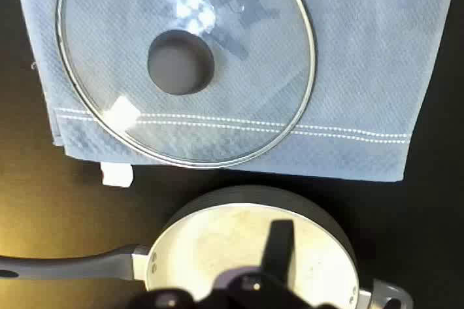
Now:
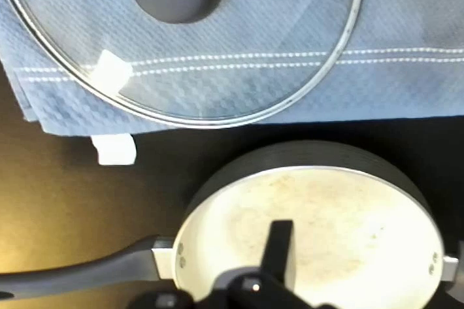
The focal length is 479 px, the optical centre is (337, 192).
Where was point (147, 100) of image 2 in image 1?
[147, 141]
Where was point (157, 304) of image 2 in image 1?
on the gripper
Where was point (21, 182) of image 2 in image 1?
[40, 190]
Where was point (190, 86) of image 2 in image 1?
[181, 136]
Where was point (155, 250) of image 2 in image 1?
[134, 255]
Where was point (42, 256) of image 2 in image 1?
[44, 249]
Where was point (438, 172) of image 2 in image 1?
[364, 223]
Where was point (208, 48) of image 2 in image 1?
[198, 111]
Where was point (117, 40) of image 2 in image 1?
[133, 97]
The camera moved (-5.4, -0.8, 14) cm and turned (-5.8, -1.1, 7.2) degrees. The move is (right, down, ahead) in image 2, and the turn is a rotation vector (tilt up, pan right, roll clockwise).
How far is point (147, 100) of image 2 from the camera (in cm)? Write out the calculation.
Match in image 1: (147, 141)
Lens distortion: small
Corrected for the turn = (147, 141) rotated by (5.8, 1.1, -7.2) degrees = (147, 116)
Shift in y = 116 - 100 = 16 px
Pixels from centre = 116 - 192 = -76 px
Depth = (focal length * move down - pixels from centre * move ahead) / shift = (479 * (-0.8) - (-76) * 14) / 16 = (-383.2 - (-1064)) / 16 = 680.8 / 16 = 42.5 cm
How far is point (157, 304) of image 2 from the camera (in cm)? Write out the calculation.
Match in image 1: it moves with the camera, so can't triangulate
Depth ~ 10.4 cm
